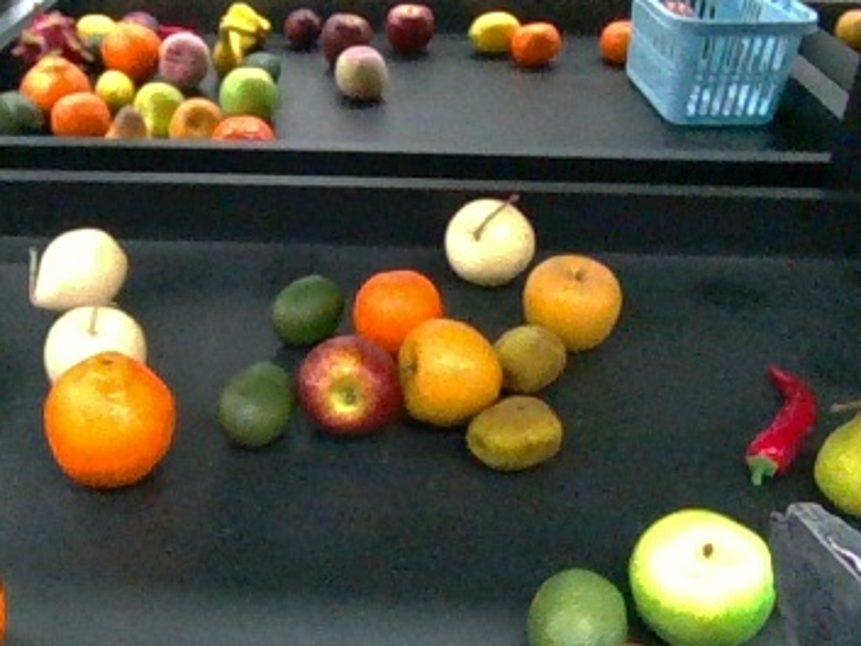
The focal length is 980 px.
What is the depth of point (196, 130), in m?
1.260
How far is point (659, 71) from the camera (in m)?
1.410
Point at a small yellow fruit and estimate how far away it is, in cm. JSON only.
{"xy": [491, 32], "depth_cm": 166.9}
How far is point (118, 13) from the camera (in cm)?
178.6
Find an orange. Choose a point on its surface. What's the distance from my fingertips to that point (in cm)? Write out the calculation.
Where the fingertips would meet: at (366, 540), depth ≈ 10.0 cm
Orange: at (447, 371), depth ≈ 75.6 cm
Forward = object depth - fingertip depth = 75.6 - 10.0 = 65.6 cm
Right of the fingertips ≈ 11.4 cm
Down from the fingertips ≈ 1.6 cm
Straight-line distance = √(forward² + right² + down²) = √(65.6² + 11.4² + 1.6²) = 66.6 cm
